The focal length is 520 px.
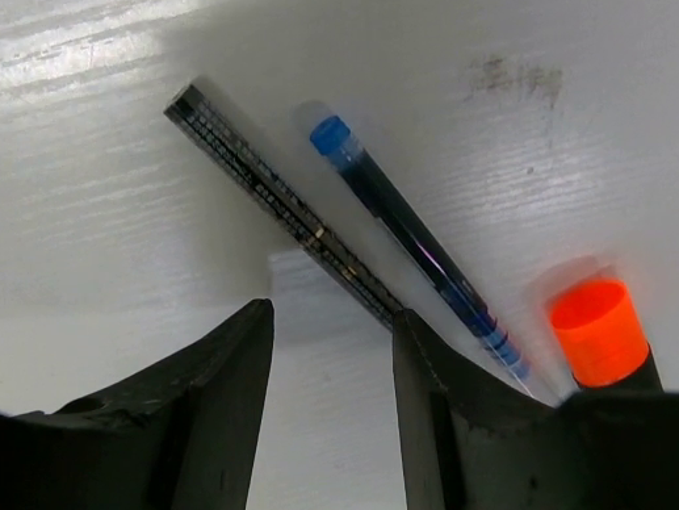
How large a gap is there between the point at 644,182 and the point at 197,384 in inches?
5.45

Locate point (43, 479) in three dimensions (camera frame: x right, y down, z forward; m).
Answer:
(-0.027, 0.021, 0.048)

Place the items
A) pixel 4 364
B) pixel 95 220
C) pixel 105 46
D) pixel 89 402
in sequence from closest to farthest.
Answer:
pixel 89 402 < pixel 105 46 < pixel 95 220 < pixel 4 364

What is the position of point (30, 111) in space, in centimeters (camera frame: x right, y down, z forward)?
(-7.2, -3.4, 12.1)

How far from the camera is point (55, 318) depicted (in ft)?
0.496

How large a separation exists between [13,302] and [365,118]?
0.365 ft

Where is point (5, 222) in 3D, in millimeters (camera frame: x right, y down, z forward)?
(-87, -8, 135)

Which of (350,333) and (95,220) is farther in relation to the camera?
(350,333)

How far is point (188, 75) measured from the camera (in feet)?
0.398

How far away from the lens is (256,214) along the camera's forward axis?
142 millimetres

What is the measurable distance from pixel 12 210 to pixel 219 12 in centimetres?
7.4

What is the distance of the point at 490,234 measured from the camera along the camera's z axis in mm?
154

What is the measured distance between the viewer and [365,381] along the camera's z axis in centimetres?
17.9

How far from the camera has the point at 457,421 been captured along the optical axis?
0.066m

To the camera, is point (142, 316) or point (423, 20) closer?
point (423, 20)

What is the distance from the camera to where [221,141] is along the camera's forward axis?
0.124 m

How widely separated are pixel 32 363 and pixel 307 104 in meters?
0.116

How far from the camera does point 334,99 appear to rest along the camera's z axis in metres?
0.128

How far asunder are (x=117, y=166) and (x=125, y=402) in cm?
7.5

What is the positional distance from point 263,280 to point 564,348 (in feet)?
0.334

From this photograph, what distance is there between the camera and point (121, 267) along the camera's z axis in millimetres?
145

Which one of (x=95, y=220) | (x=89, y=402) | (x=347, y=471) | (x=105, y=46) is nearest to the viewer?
(x=89, y=402)

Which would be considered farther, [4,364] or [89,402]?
[4,364]
